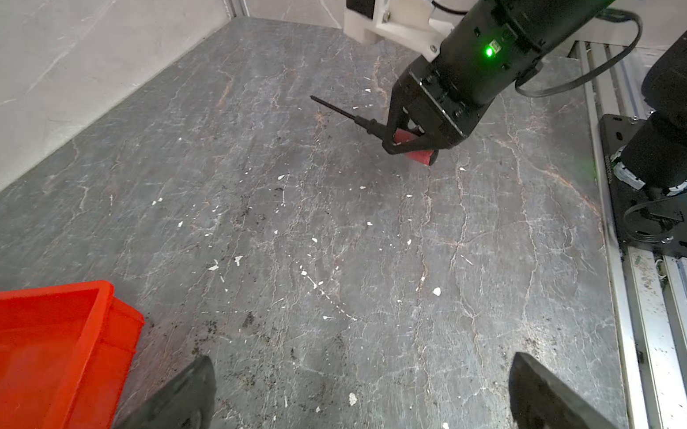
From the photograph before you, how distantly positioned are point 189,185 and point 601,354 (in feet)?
1.529

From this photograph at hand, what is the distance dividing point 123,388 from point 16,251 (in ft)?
0.759

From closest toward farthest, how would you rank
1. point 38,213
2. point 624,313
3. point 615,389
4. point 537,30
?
point 537,30 < point 615,389 < point 624,313 < point 38,213

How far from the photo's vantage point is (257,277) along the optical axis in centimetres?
30.9

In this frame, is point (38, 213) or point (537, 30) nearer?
point (537, 30)

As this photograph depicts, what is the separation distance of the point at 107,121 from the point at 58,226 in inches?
7.98

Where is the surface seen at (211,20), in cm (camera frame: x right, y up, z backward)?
(-30.5, 42.4, -71.1)

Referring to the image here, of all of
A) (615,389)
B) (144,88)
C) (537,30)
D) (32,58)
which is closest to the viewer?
(537,30)

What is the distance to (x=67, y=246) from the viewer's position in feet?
1.176

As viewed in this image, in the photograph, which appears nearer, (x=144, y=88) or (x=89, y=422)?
(x=89, y=422)

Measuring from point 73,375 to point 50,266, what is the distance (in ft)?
0.629

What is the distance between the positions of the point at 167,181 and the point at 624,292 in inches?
20.70

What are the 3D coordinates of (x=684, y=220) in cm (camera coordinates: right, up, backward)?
(35.9, -0.6, -28.7)

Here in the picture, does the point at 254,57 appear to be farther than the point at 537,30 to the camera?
Yes

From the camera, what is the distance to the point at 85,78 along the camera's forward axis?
0.511m

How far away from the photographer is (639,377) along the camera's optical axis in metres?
0.224

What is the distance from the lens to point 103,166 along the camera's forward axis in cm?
43.7

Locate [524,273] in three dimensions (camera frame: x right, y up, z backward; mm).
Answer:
(178, -54, -281)

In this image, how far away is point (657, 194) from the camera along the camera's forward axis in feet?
0.977

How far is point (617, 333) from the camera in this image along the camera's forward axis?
0.806ft

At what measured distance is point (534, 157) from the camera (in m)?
0.368

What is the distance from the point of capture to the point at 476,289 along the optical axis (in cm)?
27.6

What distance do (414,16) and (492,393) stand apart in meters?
0.277
